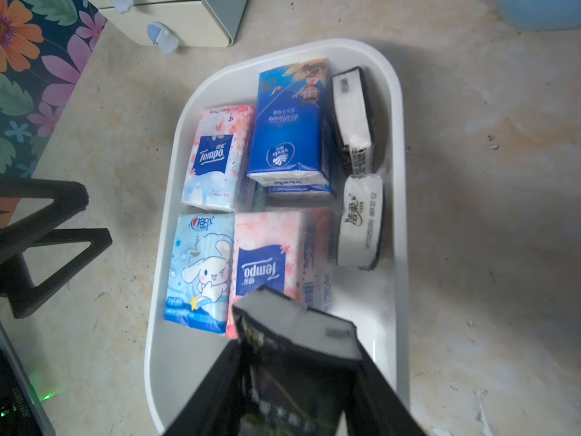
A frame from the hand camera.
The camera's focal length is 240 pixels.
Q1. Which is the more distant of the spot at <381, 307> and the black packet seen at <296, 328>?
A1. the spot at <381, 307>

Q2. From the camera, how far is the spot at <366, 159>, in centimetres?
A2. ~14 cm

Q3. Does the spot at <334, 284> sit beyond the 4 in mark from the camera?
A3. yes

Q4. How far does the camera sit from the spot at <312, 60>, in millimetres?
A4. ~158 mm

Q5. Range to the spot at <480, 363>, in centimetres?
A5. ~16 cm

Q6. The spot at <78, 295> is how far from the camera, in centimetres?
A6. ~30 cm

